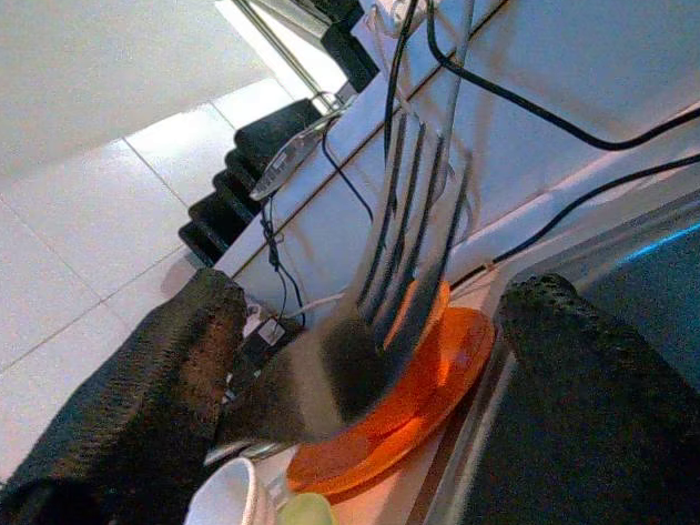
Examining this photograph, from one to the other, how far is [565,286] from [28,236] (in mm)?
923

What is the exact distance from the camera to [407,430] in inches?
13.16

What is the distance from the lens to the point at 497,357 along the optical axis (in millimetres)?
337

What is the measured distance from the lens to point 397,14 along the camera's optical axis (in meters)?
0.397

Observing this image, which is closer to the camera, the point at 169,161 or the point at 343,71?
the point at 343,71

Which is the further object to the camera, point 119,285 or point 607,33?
point 119,285

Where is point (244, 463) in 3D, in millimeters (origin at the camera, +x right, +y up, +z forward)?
(-64, -121, 268)

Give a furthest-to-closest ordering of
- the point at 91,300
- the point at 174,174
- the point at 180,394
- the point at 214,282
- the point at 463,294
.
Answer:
the point at 174,174 → the point at 91,300 → the point at 463,294 → the point at 214,282 → the point at 180,394

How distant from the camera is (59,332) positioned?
750mm

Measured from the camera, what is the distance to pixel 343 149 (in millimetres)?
488

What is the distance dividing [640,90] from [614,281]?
14.5 centimetres

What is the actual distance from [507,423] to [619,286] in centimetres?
13.2

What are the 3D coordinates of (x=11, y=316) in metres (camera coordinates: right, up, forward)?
(-0.553, -0.089, 0.724)

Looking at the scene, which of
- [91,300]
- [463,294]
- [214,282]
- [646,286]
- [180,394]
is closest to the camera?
[180,394]

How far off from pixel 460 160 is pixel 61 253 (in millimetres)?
730

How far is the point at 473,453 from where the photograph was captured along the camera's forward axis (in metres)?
0.279

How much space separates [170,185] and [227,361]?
0.963 m

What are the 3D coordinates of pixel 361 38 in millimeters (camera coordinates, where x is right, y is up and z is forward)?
(11, 241, 476)

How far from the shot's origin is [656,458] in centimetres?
6.2

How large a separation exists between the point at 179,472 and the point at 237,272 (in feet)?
2.353

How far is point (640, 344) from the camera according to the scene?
7.3 cm

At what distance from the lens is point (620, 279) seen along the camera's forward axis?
32.5cm

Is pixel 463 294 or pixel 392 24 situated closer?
pixel 392 24
